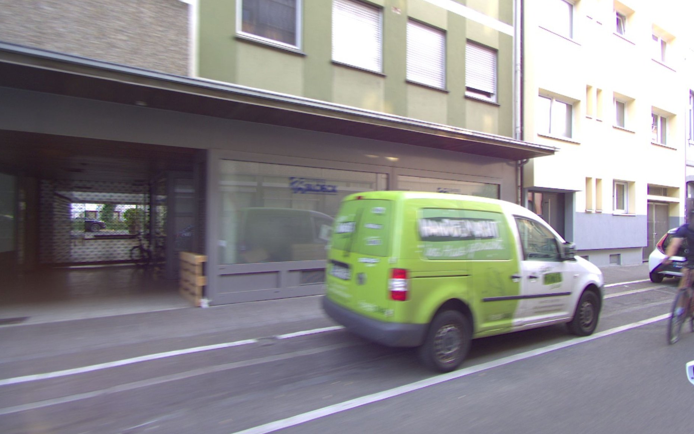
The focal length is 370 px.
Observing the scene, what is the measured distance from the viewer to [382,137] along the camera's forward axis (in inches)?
309

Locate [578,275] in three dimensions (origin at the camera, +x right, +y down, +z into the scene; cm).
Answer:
(315, 77, 509)

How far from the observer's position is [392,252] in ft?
11.8

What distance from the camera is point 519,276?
14.6ft

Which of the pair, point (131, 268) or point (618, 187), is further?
point (618, 187)

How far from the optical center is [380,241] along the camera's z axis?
3705 millimetres

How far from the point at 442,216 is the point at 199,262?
4331mm

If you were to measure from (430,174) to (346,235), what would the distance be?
4994mm

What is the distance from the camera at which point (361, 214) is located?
13.1ft

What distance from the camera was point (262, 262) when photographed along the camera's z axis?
21.4ft

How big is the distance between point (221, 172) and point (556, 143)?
943 centimetres

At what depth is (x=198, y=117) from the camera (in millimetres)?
6001

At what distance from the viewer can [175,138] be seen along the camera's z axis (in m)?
5.78

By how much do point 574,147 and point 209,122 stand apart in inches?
414

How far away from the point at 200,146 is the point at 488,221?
4715 mm

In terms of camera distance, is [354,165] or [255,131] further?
[354,165]

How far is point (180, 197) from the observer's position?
29.3 ft

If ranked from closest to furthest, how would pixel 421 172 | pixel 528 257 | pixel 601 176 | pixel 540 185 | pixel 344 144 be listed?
pixel 528 257, pixel 344 144, pixel 421 172, pixel 540 185, pixel 601 176

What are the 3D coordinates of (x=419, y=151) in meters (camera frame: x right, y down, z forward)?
(1.64, -1.42, 8.44)

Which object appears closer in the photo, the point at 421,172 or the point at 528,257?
the point at 528,257

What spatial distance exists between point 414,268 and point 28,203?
1156 centimetres

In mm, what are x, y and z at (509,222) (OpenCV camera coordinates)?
(1944, 64, 4442)

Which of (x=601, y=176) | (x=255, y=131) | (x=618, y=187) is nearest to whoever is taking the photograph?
(x=255, y=131)
